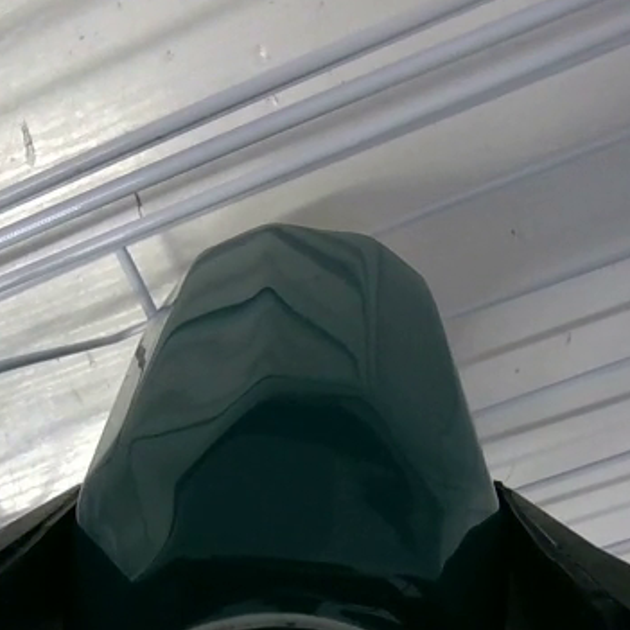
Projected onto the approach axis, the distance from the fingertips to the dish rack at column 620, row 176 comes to 10cm.
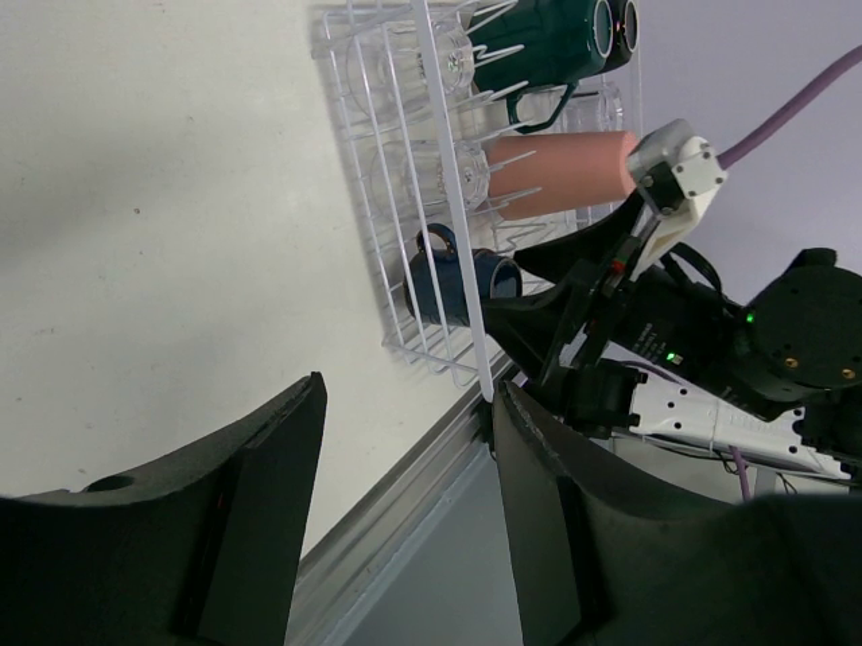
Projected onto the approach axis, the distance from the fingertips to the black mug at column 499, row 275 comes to 20cm.
